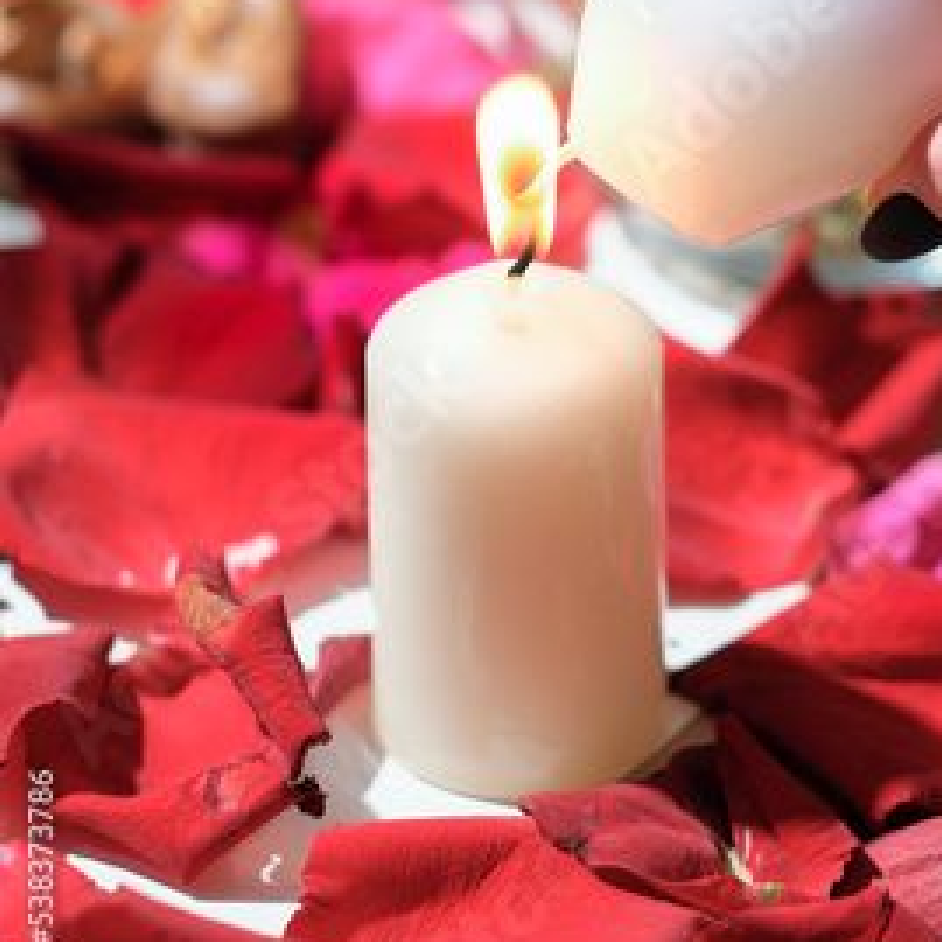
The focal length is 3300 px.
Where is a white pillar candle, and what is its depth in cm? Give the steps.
Location: (516, 530)
Opposite edges: (523, 796), (551, 145)
Apparent size = sqrt((551 - 523)^2 + (796 - 145)^2) = 652 px
Real size ≈ 9.4 cm
Distance = focal length * real size / apparent size = 3300 * 9.4 / 652 = 47.6 cm
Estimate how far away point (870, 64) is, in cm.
45.7
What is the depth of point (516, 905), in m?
0.46
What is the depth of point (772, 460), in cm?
54.7
